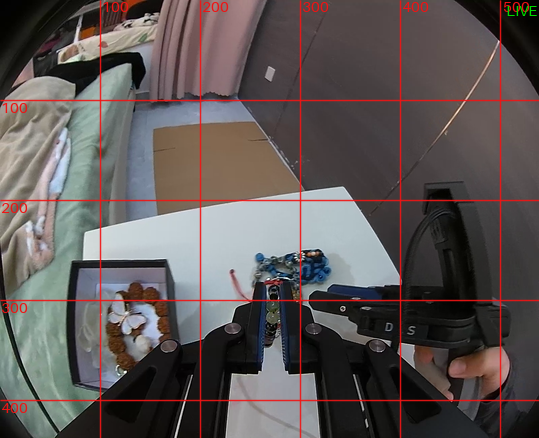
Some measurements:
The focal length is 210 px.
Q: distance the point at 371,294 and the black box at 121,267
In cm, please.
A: Around 23.7 cm.
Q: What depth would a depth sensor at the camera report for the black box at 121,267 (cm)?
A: Around 14.9 cm.
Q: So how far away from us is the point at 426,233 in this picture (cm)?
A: Around 51.4 cm.
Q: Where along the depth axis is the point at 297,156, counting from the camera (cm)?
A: Around 100.1 cm.
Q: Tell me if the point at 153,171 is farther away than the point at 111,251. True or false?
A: True.
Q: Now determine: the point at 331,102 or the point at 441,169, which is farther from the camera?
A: The point at 331,102.
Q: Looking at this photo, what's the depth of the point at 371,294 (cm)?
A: Around 18.3 cm.
